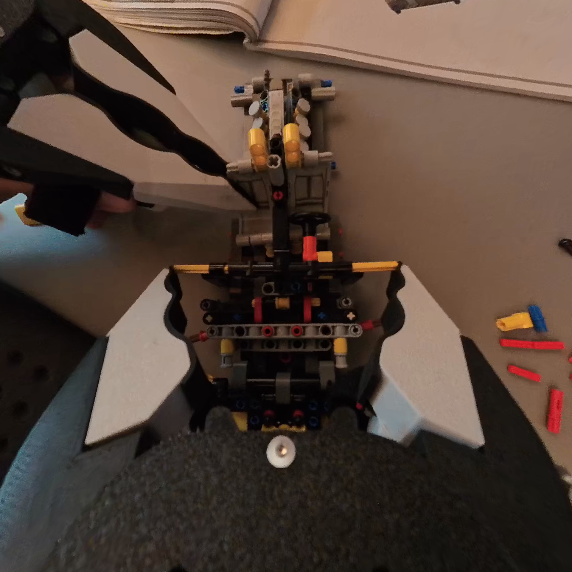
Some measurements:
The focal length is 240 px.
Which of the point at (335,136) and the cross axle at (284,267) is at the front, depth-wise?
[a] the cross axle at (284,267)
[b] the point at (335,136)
[a] the cross axle at (284,267)
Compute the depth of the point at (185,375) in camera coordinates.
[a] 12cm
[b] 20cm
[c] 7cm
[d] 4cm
[c] 7cm
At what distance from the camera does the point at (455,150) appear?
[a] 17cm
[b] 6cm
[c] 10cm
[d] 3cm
[a] 17cm
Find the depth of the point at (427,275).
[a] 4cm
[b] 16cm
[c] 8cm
[b] 16cm
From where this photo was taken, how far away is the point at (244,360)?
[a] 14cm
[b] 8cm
[a] 14cm
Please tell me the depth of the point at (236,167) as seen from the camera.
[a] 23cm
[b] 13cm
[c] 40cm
[b] 13cm
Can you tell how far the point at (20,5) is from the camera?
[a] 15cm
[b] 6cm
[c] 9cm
[c] 9cm
